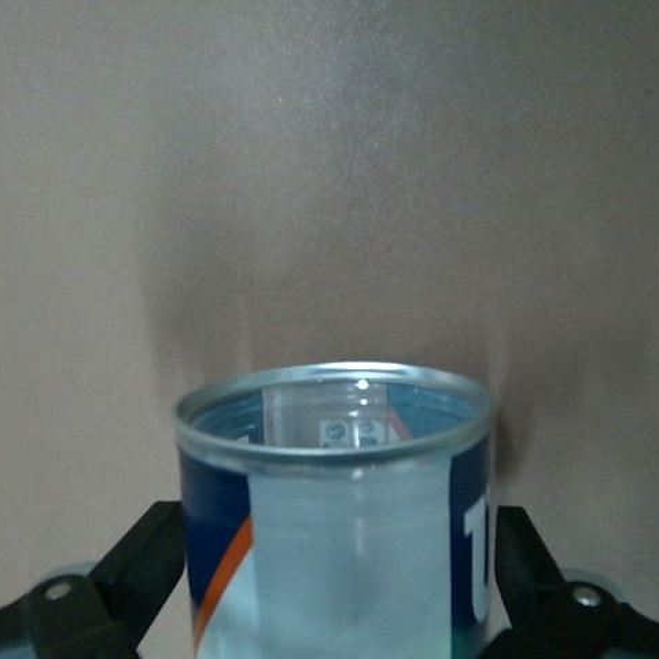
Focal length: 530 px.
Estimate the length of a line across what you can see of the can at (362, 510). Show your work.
Actual span ≈ 6.3 cm
Opposite edges: (184, 510), (488, 510)
Span in the image = 488 − 184 = 304 px
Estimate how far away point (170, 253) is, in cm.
16.4
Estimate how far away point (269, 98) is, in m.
0.15
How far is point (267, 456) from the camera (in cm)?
9.4
